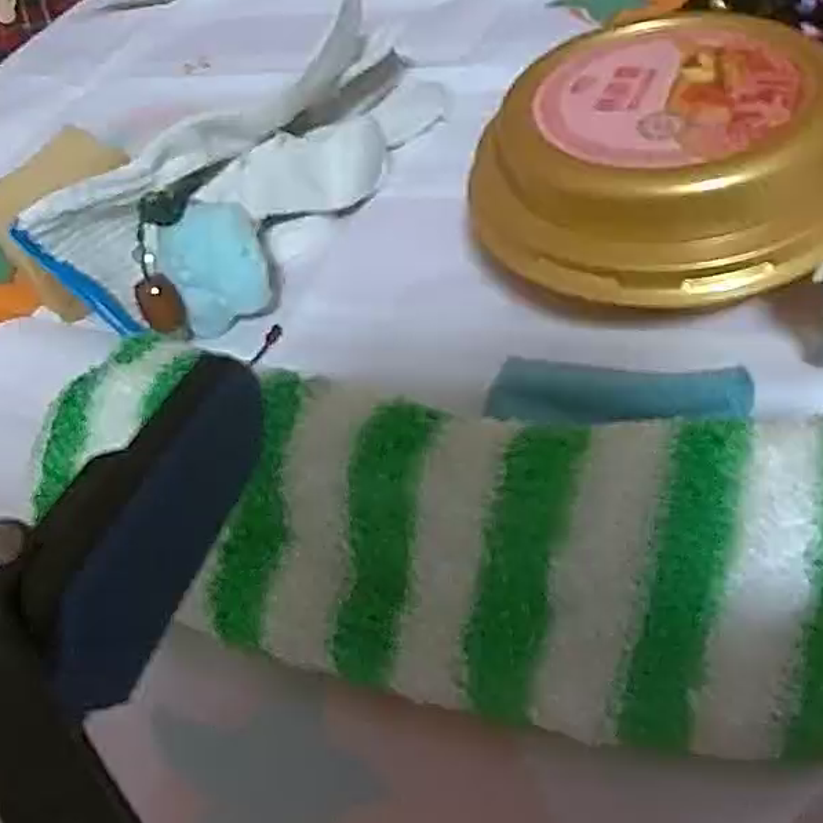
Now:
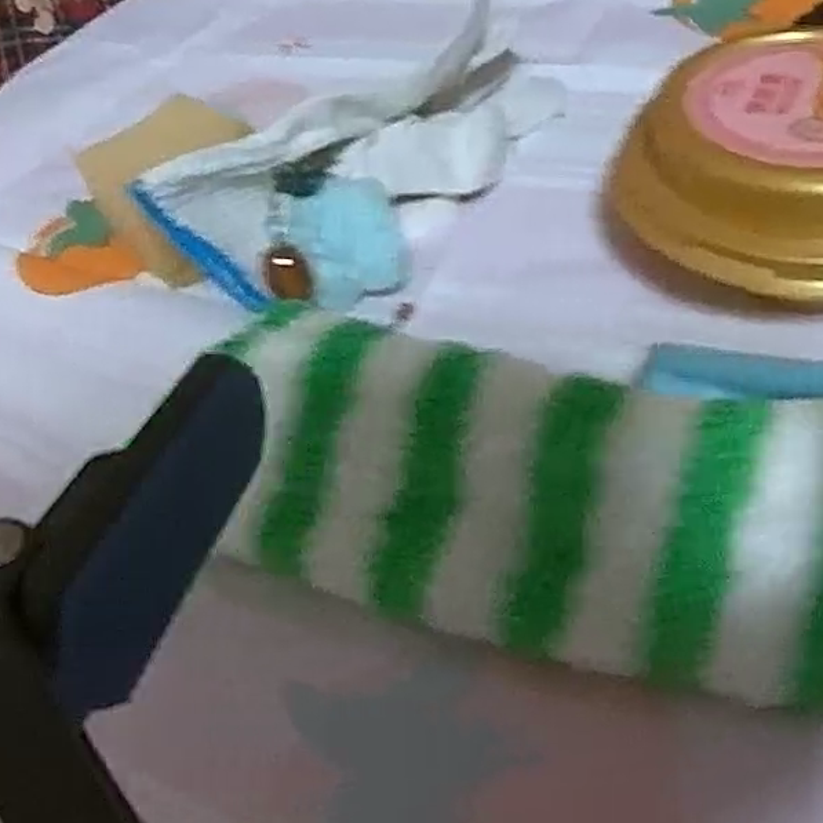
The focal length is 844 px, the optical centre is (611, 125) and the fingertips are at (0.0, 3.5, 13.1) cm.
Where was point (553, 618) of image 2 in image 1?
[384, 651]
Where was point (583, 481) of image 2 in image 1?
[402, 510]
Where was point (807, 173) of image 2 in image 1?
[648, 174]
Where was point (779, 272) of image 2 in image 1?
[624, 281]
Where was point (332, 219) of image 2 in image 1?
[196, 247]
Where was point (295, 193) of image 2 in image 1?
[160, 222]
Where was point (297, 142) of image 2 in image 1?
[164, 170]
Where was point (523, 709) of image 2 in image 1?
[370, 742]
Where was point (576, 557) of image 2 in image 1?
[401, 589]
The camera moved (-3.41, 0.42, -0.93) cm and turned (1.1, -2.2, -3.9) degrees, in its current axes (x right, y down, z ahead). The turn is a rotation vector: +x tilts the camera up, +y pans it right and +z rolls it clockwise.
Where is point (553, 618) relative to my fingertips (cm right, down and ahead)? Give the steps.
Match in image 1: (384, 651)
Lens distortion: too large to triangulate
Estimated depth: about 14.4 cm
Right of the camera: about -1.1 cm
Down from the camera: about 9.6 cm
From the fingertips = (right, down, depth) - fingertips = (-1.1, 9.6, 14.4) - (0.0, 3.5, 13.1) = (-1.1, 6.1, 1.3) cm
Between the fingers? no
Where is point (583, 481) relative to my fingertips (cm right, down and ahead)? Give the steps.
Match in image 1: (402, 510)
Lens distortion: too large to triangulate
Estimated depth: about 15.5 cm
Right of the camera: about -0.5 cm
Down from the camera: about 7.0 cm
From the fingertips = (right, down, depth) - fingertips = (-0.5, 7.0, 15.5) - (0.0, 3.5, 13.1) = (-0.5, 3.5, 2.4) cm
Between the fingers? no
